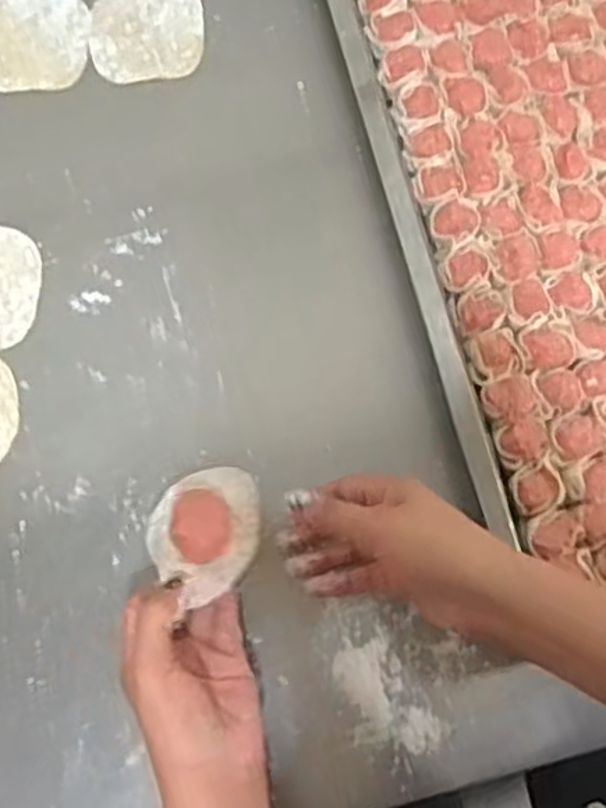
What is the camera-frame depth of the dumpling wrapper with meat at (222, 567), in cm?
47.6
